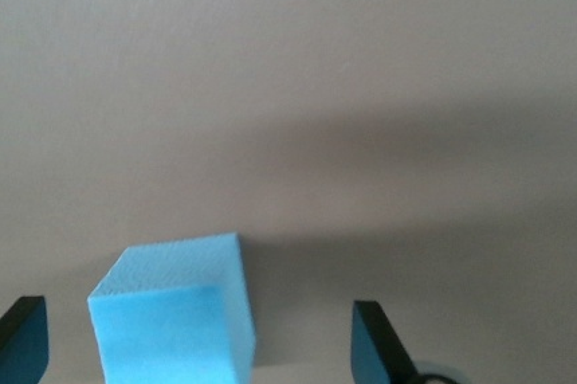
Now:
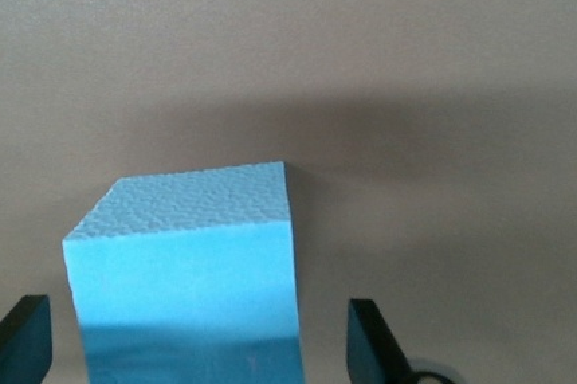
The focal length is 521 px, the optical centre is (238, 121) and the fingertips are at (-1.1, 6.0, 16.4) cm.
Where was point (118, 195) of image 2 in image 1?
[122, 261]
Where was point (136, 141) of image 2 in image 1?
[141, 202]
